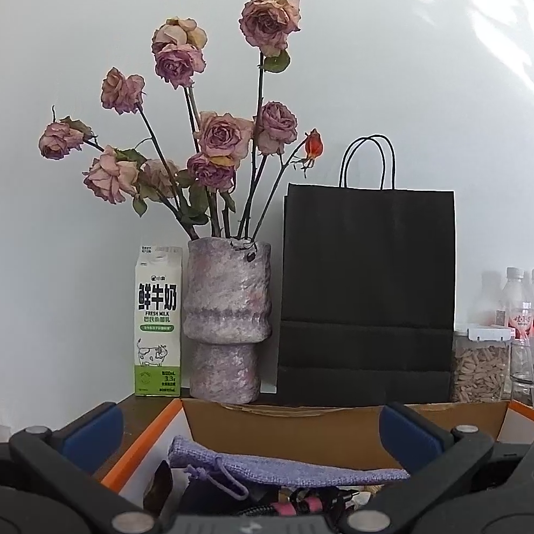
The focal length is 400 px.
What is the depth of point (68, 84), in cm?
69.1
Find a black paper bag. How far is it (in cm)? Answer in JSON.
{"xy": [367, 258], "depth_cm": 54.8}
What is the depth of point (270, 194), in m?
0.638
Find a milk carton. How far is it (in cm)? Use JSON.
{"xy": [158, 268], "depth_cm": 59.6}
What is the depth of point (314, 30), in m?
0.633
